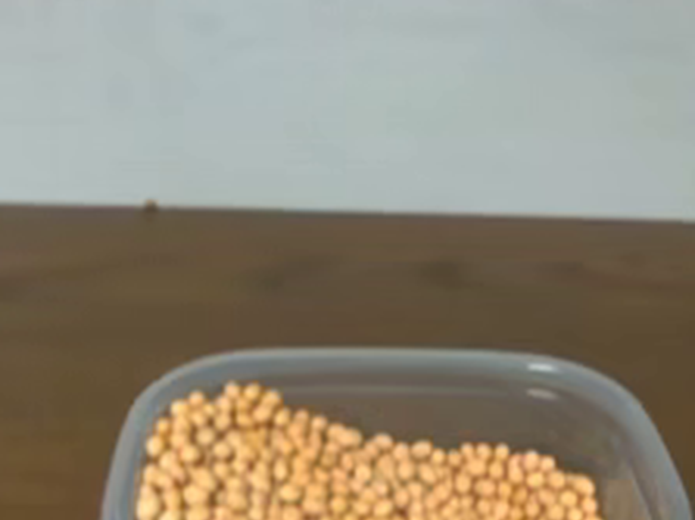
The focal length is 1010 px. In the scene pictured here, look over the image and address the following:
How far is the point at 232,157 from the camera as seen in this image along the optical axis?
1.985ft

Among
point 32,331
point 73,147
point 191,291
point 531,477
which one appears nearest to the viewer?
point 531,477

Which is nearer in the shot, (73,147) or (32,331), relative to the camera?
(32,331)

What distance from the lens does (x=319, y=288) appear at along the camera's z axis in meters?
0.53

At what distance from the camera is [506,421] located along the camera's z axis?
0.33 meters

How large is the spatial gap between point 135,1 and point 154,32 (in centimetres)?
1.8

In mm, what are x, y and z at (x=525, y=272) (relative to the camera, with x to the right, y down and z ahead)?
(100, 7, 559)

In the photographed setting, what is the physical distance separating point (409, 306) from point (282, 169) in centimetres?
13.6

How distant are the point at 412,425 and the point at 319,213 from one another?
0.996 feet

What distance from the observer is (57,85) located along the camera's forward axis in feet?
1.91

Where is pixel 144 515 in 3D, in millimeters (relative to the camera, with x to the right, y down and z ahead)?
(-50, 65, 259)

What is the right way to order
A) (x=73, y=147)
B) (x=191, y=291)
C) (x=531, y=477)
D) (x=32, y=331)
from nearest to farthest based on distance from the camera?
1. (x=531, y=477)
2. (x=32, y=331)
3. (x=191, y=291)
4. (x=73, y=147)

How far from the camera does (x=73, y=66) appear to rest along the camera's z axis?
57.8 cm

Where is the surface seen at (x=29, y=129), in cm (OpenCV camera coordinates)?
(-17.2, -7.0, 59.2)

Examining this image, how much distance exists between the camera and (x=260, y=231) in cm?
59.1

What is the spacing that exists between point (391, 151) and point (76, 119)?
176 mm

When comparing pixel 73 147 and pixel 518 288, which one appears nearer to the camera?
pixel 518 288

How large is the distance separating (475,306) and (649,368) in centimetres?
9.7

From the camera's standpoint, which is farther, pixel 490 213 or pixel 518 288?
pixel 490 213

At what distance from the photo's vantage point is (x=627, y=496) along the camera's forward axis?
0.29 meters

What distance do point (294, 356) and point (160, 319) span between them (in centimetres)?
18.3

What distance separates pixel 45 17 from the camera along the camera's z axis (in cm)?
56.8

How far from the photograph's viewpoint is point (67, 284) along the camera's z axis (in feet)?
1.73
